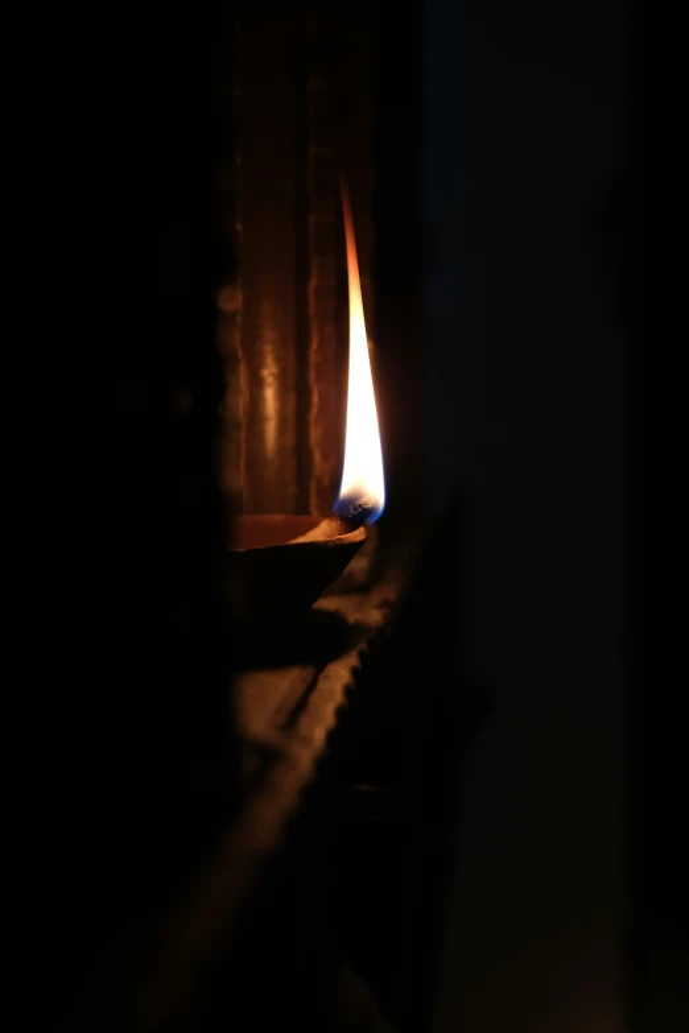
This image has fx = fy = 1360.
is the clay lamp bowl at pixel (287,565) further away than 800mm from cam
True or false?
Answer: false
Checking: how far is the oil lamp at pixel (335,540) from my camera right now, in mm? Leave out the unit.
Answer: 328
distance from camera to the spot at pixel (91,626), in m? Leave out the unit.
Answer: 0.227
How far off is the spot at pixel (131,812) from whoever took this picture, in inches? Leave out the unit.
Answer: 9.0
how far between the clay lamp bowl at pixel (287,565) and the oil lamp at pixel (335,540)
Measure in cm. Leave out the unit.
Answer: 1.6
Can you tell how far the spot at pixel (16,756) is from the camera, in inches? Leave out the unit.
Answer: 8.8
